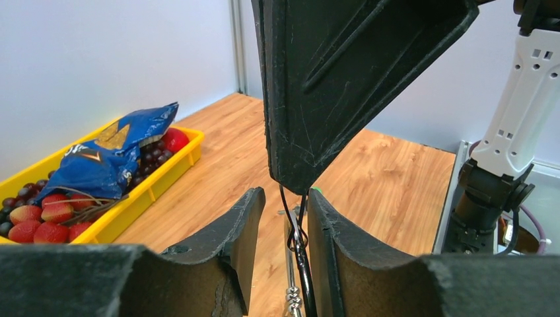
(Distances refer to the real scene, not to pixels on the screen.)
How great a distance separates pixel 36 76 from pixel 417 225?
767 mm

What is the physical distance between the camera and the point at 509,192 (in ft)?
1.32

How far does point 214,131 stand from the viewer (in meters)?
0.78

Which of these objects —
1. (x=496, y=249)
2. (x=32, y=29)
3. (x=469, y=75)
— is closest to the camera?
(x=496, y=249)

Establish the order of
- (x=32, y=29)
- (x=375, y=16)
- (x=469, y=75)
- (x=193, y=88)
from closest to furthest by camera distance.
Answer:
1. (x=375, y=16)
2. (x=32, y=29)
3. (x=469, y=75)
4. (x=193, y=88)

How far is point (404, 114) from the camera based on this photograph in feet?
2.58

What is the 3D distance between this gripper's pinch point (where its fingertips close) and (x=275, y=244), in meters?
0.35

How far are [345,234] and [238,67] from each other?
100.2cm

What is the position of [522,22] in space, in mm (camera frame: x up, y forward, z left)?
(149, 304, -256)

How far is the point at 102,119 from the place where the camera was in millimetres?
668

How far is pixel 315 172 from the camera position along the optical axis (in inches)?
3.92

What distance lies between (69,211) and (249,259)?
46.1 cm

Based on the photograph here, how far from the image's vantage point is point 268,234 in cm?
49.5

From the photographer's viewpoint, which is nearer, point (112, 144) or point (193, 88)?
point (112, 144)

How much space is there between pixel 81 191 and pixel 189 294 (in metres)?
0.51

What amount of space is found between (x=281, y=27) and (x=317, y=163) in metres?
0.04

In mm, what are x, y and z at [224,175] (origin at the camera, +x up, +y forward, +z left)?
(-31, 628, 134)

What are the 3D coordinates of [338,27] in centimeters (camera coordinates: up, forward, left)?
(4.1, 8.7, -1.6)

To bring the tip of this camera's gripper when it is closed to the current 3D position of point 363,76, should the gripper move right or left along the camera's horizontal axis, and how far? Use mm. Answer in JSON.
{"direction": "right", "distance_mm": 27}

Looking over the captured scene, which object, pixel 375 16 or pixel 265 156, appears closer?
pixel 375 16

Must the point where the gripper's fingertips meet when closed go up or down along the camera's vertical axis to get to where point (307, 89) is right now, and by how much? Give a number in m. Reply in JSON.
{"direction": "up", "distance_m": 0.040}

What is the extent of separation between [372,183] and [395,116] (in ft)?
0.94

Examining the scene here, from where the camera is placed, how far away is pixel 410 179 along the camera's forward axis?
622mm

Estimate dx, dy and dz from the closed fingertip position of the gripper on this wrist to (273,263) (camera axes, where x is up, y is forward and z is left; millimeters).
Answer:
(-144, 299, 18)

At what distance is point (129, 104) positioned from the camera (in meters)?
0.71

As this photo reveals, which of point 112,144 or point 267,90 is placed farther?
point 112,144

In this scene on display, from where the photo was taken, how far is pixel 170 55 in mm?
771
